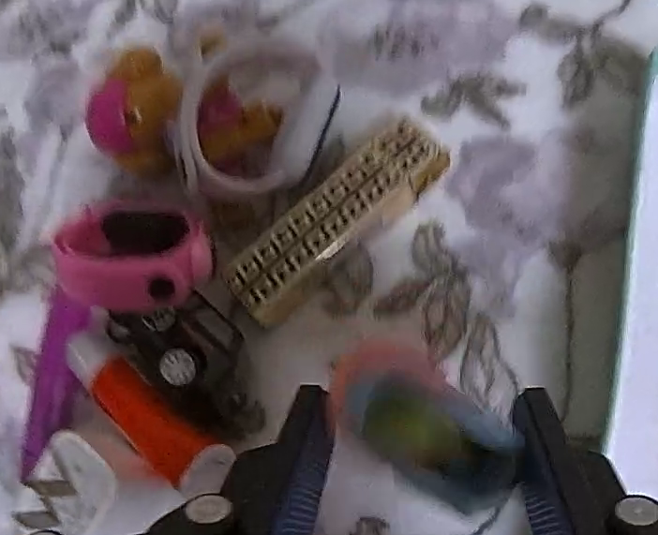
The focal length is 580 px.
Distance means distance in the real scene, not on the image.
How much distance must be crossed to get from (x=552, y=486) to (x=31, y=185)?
0.243 metres

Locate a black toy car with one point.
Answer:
(190, 359)

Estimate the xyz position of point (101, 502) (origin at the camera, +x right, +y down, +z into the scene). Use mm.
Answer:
(-66, 66, 145)

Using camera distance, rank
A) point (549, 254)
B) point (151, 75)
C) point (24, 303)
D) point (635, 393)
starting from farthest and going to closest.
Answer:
point (24, 303), point (151, 75), point (549, 254), point (635, 393)

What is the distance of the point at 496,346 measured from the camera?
168 mm

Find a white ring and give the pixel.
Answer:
(256, 125)

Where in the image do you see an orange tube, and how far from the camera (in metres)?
(153, 424), 0.162 metres

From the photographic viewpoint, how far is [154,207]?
0.198 m

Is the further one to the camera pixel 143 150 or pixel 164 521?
pixel 143 150

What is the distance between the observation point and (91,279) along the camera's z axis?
0.542ft

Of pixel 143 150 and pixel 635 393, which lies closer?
pixel 635 393

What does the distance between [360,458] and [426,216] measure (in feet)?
0.262

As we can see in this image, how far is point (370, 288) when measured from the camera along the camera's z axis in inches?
7.23

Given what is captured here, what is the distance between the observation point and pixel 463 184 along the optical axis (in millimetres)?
186

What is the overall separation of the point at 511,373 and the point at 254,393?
0.081 meters

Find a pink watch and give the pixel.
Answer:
(129, 260)

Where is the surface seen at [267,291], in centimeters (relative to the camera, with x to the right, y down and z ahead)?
(-1.9, 0.8, 17.8)

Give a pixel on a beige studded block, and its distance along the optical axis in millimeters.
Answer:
[340,228], 177 millimeters

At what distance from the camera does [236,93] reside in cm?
22.0

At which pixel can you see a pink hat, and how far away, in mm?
(134, 115), 193 mm

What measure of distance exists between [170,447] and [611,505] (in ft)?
0.398

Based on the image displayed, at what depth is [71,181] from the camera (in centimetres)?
23.1

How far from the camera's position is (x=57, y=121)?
0.245m
